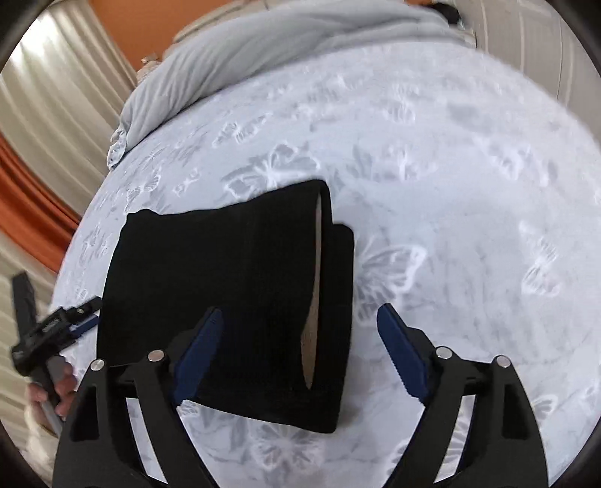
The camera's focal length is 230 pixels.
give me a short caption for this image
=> a folded black garment on a pale patterned bed, seen from a gripper's camera.
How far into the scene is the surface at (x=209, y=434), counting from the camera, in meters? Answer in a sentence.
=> The camera is 0.153 metres from the surface at (x=209, y=434).
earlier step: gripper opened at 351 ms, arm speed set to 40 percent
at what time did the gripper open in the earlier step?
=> 351 ms
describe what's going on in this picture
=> a black piece of clothing lies folded on a bed with a pale butterfly-patterned cover, with a bunched grey cloth at the far end. a gripper's two jaws show at the bottom, and a hand holds another black gripper at the left edge. there are orange and cream curtains in the background.
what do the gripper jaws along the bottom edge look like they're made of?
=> mostly black plastic, with metal screws
